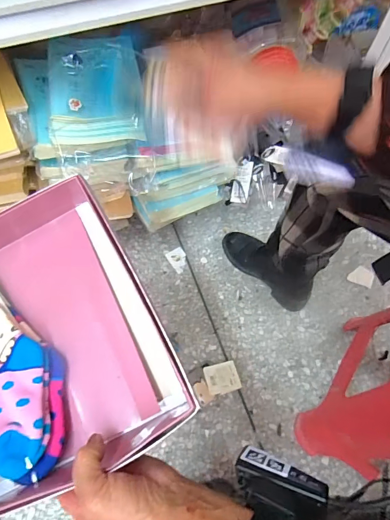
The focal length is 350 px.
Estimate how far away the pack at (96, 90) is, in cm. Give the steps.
Opposite edges: (98, 37), (98, 143)
Physical size ≈ 20.2 cm
Size in the image = 143 − 37 = 106 px
Distance = focal length × physical size / size in the image = 350 × 20.2 / 106 = 66.7 cm
